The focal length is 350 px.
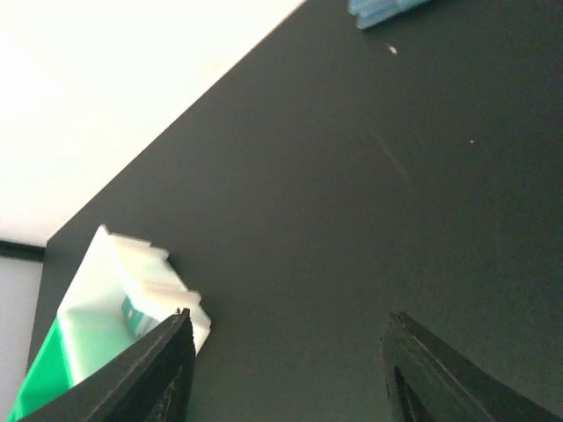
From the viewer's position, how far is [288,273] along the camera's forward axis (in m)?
0.295

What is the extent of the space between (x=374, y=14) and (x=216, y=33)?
196 millimetres

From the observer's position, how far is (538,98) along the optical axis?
206 mm

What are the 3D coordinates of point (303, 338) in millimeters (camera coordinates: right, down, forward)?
(20, 99, 268)

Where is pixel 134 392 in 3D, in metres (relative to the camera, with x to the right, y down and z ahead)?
(-0.025, 0.032, 0.060)

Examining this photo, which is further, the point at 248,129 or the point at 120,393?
the point at 248,129

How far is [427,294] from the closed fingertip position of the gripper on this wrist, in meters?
0.154

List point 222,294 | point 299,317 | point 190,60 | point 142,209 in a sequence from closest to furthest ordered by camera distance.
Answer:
point 299,317
point 222,294
point 190,60
point 142,209

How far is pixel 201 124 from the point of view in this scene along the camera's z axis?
17.98 inches

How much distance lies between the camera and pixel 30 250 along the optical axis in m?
0.770

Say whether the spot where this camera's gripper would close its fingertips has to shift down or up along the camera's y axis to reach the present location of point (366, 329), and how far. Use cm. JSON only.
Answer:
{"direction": "down", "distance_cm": 4.8}

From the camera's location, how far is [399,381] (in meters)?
0.082

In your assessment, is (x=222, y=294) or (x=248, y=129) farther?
(x=248, y=129)

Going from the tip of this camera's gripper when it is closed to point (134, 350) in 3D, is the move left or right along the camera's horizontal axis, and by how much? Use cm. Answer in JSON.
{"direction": "left", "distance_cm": 3.2}

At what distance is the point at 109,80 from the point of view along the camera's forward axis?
0.437 meters

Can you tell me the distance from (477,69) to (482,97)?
2.3cm

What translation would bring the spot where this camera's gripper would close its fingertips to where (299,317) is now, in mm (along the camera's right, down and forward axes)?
(15, 51, 180)

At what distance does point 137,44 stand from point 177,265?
0.264 m

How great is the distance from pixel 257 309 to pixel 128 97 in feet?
1.128

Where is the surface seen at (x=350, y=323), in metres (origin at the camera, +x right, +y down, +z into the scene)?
(0.052, 0.080, 0.246)

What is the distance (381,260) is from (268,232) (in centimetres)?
11.5

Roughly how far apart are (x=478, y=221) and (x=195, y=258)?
28.2cm

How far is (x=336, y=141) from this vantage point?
0.983 feet

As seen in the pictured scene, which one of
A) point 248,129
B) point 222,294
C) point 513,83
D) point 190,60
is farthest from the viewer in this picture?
point 190,60

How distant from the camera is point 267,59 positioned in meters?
0.399

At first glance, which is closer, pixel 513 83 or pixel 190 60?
pixel 513 83

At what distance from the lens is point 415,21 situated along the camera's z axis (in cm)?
27.9
